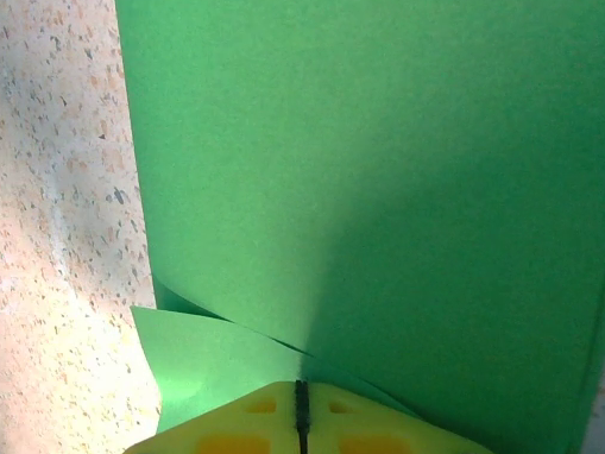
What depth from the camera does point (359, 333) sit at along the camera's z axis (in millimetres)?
80

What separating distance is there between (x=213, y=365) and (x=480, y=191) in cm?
7.8

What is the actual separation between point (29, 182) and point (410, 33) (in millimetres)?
154

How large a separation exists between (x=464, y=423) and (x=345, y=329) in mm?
24

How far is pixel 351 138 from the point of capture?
0.071 meters

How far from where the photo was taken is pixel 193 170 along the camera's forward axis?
0.097 m

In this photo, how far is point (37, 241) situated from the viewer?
0.579 ft

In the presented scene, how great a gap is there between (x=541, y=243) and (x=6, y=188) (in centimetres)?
19.6

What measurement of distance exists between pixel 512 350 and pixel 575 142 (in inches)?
1.12

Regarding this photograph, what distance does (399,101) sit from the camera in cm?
6.5

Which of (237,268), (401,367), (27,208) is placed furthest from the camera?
(27,208)

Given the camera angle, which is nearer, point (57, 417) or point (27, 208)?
point (27, 208)

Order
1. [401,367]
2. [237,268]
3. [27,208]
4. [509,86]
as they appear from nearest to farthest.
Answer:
[509,86] → [401,367] → [237,268] → [27,208]

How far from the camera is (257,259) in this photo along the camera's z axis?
9.2cm

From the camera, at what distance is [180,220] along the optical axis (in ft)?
0.345

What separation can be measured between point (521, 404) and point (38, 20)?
5.86 inches

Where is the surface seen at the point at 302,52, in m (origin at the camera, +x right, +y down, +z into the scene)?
(0.000, -0.027, 0.073)

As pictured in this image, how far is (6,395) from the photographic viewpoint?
28.7cm

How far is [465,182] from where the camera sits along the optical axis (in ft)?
0.203

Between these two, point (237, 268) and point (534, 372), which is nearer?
point (534, 372)

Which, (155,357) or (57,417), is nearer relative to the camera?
(155,357)

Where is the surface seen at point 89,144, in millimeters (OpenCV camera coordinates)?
(-59, -23, 128)

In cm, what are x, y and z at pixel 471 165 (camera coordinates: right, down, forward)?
(2.2, -0.8, 6.1)
